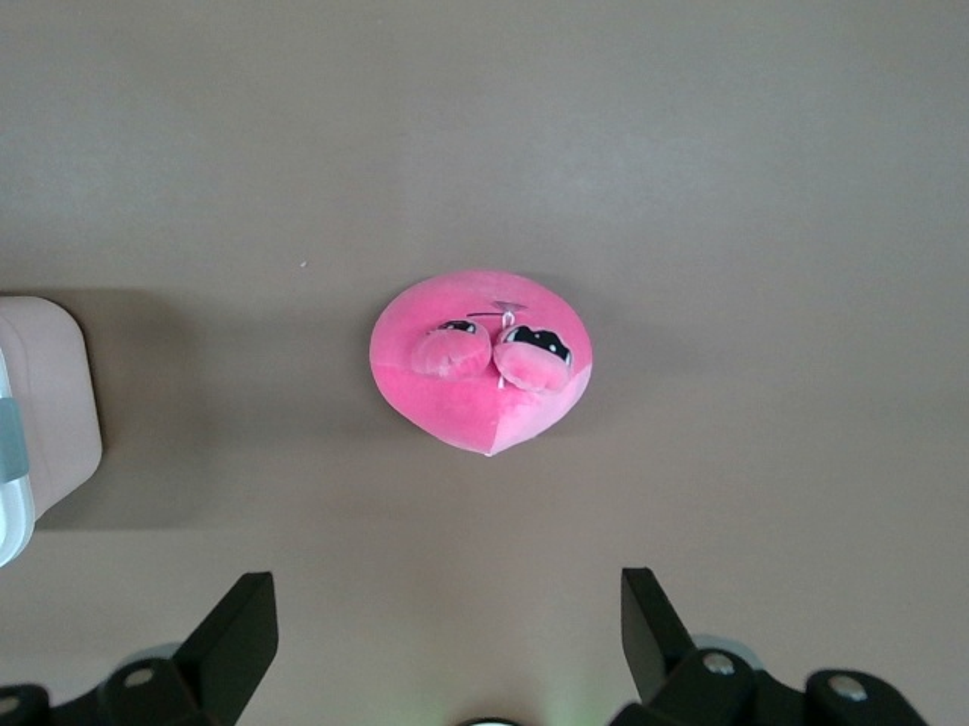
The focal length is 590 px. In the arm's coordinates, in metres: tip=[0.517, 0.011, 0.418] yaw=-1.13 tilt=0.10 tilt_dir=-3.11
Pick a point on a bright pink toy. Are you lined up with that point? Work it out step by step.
Bright pink toy: at (479, 354)
Spot straight below the gripper: (483, 373)
Offset right in the picture: about -0.002 m
Offset up in the picture: about 0.019 m
Picture right, in the arm's axes = (cos(yaw), sin(yaw)) = (cos(-1.13), sin(-1.13)) = (0.427, -0.904)
Picture up, in the arm's axes = (-sin(yaw), cos(yaw)) = (0.904, 0.427)
Move = offset right * picture right + offset up * picture up = -0.002 * (0.427, -0.904) + 0.019 * (0.904, 0.427) = (0.016, 0.010) m
Goal = tip + move = (0.517, 0.011) + (0.016, 0.010) = (0.533, 0.021) m
Distance to move = sqrt(0.016^2 + 0.010^2) = 0.019 m
Lined up (within 0.02 m)? 0.019 < 0.02, so yes
